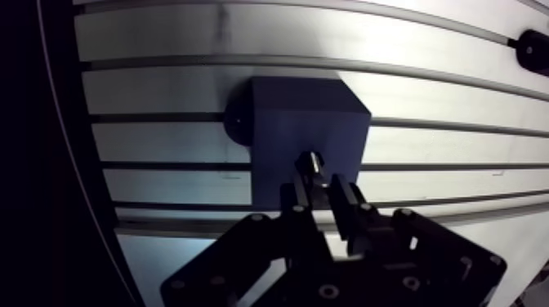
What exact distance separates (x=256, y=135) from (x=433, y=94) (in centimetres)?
18.2

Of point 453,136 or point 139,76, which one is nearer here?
point 139,76

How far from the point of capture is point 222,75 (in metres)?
0.244

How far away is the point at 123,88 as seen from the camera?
0.244 meters

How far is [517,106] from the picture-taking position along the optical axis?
26.7 cm

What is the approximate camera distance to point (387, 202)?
32.5 centimetres

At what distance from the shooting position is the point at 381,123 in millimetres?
278

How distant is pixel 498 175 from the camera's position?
0.317 meters

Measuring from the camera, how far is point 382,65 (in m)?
0.252

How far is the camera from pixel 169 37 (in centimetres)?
22.5

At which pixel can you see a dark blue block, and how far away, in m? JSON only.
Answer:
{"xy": [306, 122], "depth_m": 0.192}

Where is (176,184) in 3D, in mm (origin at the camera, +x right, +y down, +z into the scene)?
(-84, 28, 298)

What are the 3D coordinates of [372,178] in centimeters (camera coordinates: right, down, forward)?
(11.1, 2.2, 30.6)

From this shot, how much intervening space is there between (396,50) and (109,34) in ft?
0.781

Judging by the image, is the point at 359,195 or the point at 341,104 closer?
the point at 359,195

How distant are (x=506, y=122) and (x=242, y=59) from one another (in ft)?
0.983

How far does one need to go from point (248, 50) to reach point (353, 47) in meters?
0.084

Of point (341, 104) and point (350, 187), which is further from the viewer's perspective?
point (341, 104)
